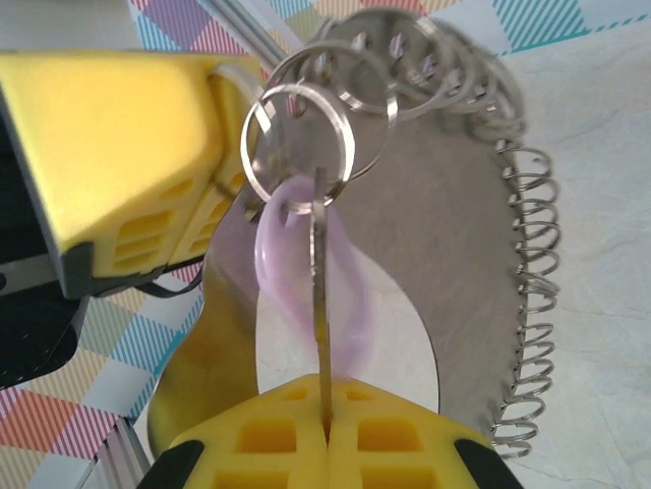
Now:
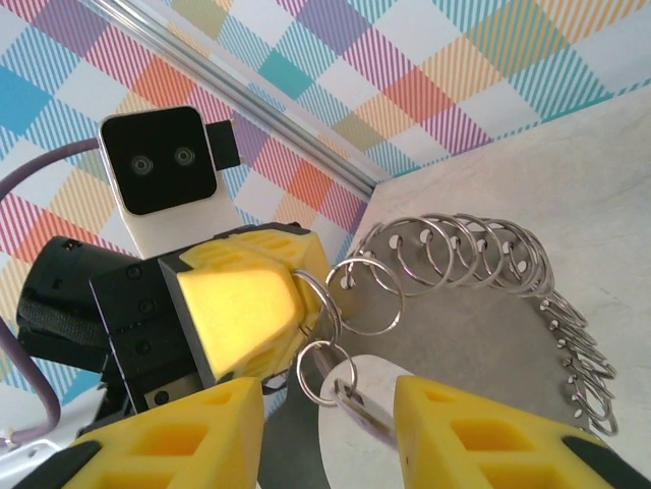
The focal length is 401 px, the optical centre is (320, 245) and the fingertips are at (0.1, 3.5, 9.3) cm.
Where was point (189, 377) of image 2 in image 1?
[43, 259]
